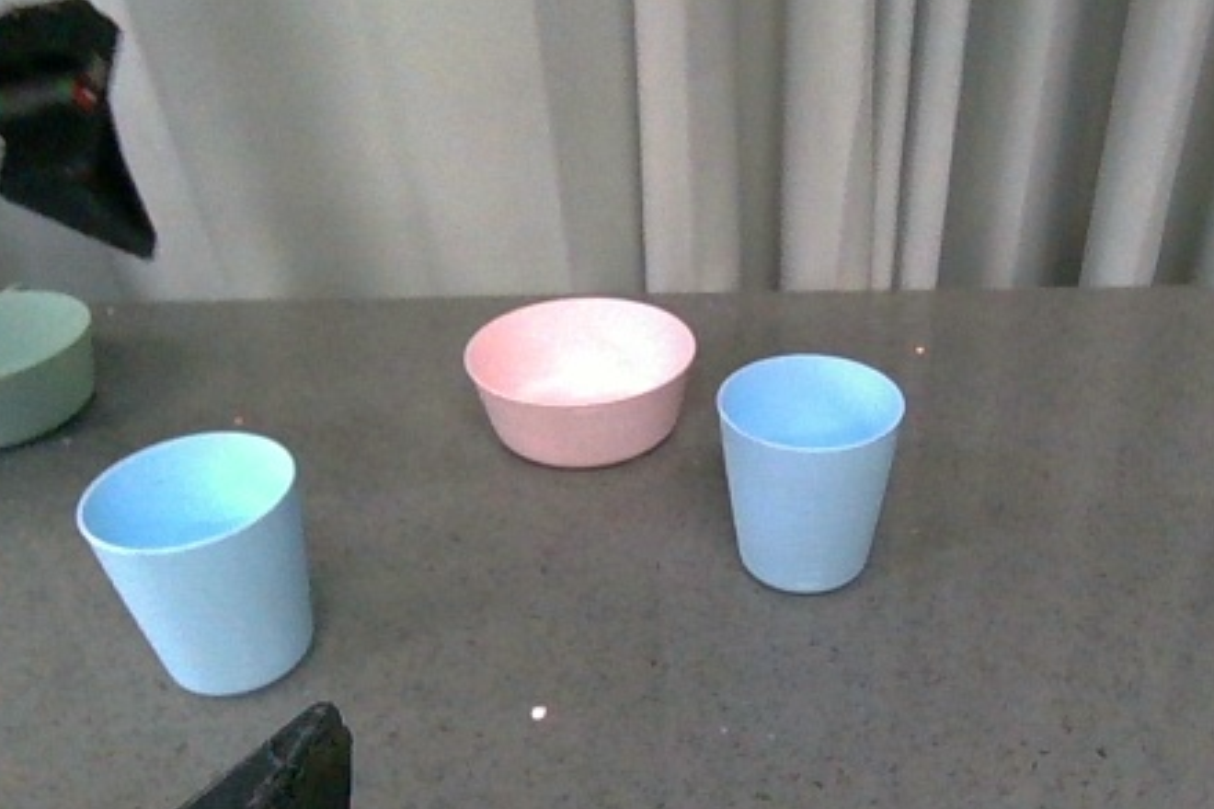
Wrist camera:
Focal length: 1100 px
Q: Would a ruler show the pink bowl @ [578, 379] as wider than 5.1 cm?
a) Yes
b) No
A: a
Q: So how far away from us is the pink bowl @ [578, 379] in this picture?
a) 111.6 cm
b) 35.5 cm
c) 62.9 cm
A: c
